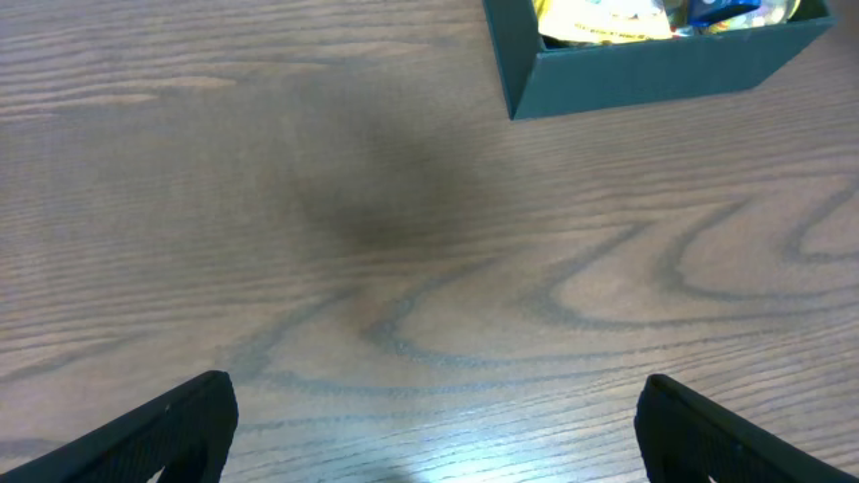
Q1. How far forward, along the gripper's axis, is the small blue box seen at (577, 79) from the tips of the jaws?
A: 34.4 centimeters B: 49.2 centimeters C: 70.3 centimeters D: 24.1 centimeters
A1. D

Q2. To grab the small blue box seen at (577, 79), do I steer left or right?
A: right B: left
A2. A

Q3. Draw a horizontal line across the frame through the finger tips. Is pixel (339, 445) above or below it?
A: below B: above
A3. A

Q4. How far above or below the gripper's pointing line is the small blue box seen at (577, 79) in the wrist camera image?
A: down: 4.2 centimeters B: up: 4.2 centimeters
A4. B

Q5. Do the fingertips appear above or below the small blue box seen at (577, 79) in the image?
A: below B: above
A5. A

